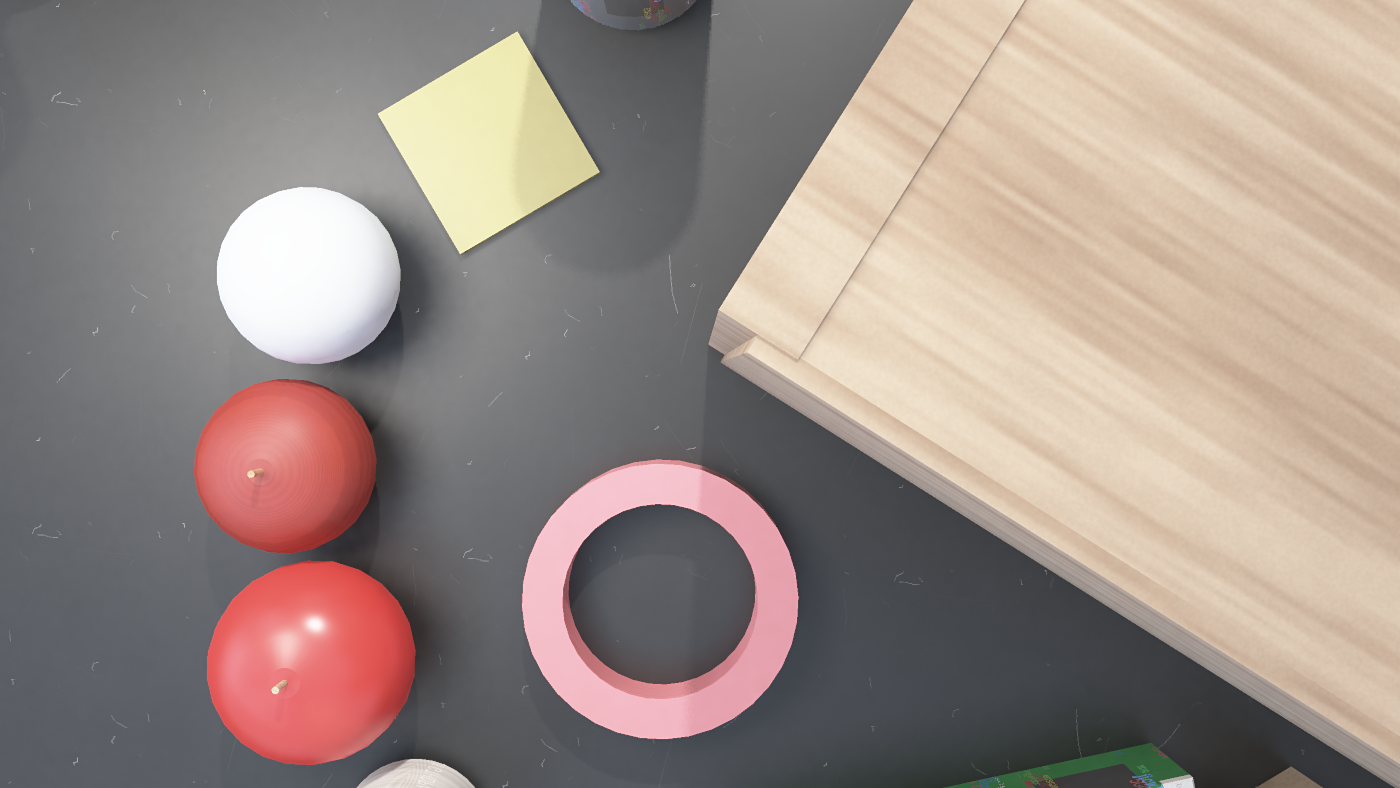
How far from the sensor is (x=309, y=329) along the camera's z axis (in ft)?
1.556

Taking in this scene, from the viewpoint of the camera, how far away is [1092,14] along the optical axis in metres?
0.222

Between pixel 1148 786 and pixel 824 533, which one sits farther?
pixel 824 533

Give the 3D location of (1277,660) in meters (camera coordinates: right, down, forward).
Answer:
(0.098, 0.045, 0.224)

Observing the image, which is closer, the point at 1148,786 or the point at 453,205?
the point at 1148,786

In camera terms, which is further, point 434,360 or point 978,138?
point 434,360

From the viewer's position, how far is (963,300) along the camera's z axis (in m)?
0.223

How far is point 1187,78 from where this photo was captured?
222 mm

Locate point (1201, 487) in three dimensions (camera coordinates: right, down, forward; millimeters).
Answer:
(85, 16, 224)

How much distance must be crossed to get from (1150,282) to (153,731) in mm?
460

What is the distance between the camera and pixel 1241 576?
224 millimetres

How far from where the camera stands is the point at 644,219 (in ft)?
1.745

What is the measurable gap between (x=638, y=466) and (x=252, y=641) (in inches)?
6.05

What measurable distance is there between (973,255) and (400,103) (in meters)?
0.359

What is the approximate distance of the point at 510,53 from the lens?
1.729 ft

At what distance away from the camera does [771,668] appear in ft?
1.677

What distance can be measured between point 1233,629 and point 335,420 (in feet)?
1.141

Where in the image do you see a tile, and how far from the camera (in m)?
[489, 143], 0.528 m
